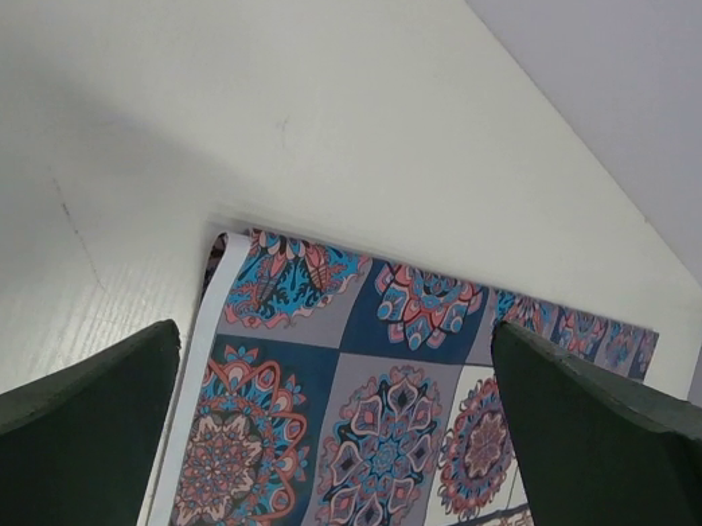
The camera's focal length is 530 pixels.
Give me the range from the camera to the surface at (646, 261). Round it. The camera is 0.56 meters from the surface at (646, 261).
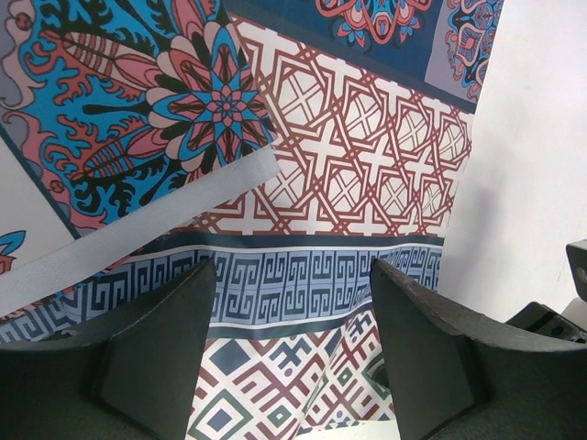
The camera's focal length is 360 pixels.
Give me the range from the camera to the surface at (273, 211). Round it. The camera is 0.16 meters from the surface at (273, 211).
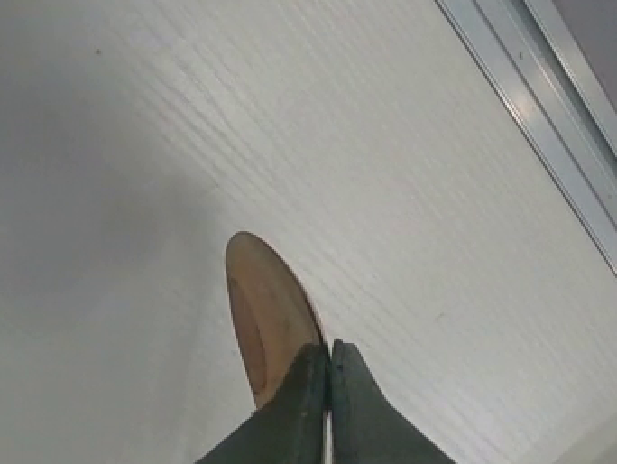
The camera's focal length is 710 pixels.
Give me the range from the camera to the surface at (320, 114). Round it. The camera is 0.19 meters from the surface at (320, 114).
